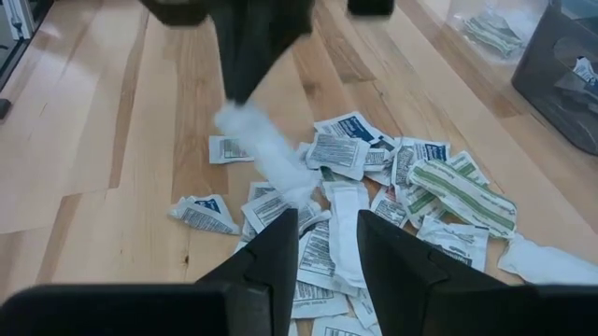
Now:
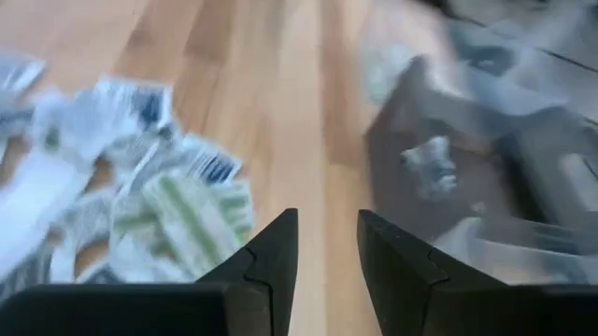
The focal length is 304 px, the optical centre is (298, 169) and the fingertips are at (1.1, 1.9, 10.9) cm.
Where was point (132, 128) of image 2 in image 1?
[365, 148]
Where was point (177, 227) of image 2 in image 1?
[448, 198]
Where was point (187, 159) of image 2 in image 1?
[414, 153]
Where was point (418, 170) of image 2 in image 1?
[582, 91]
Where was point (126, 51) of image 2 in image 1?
[310, 101]
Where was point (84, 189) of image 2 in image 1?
[369, 198]
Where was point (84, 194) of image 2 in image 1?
[371, 201]
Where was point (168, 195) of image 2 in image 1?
[426, 179]
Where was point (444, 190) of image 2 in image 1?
out of view
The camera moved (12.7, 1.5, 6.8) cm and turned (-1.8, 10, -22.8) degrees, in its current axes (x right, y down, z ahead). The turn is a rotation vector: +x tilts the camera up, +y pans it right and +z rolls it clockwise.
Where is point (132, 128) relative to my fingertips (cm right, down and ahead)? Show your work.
In image 1: (365, 148)
Lens distortion: small
With the camera's turn undone = (365, 148) rotated by (1.8, -10, 22.8) degrees = (317, 156)
Shift in x = 317 − 132 = 185 px
Pixels from centre = 317 − 298 = 19 px
Depth = (focal length × move right − pixels from centre × move ahead) ÷ shift = (304 × 12.7 − 19 × 6.8) ÷ 185 = (3860.8 − 129.2) ÷ 185 = 3731.6 ÷ 185 = 20.2 cm
Right of the camera ≈ -11.2 cm
Down from the camera ≈ -2.8 cm
From the fingertips = (right, down, depth) − fingertips = (-11.2, -2.8, 20.2) − (1.1, 1.9, 10.9) = (-12.3, -4.7, 9.3) cm
Between the fingers? no
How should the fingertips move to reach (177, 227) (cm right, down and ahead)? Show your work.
In image 1: (448, 198)
Lens distortion: small
With the camera's turn undone = (448, 198) rotated by (1.8, -10, 22.8) degrees = (368, 229)
Shift in x = 368 − 177 = 191 px
Pixels from centre = 368 − 298 = 70 px
Depth = (focal length × move right − pixels from centre × move ahead) ÷ shift = (304 × 12.7 − 70 × 6.8) ÷ 191 = (3860.8 − 476) ÷ 191 = 3384.8 ÷ 191 = 17.7 cm
Right of the camera = (x − centre x) × depth ÷ focal length = (177 − 298) × 17.7 ÷ 304 = -7.0 cm
Down from the camera = (y − centre y) × depth ÷ focal length = (227 − 169) × 17.7 ÷ 304 = 3.4 cm
From the fingertips = (right, down, depth) − fingertips = (-7.0, 3.4, 17.7) − (1.1, 1.9, 10.9) = (-8.1, 1.5, 6.8) cm
Between the fingers? no
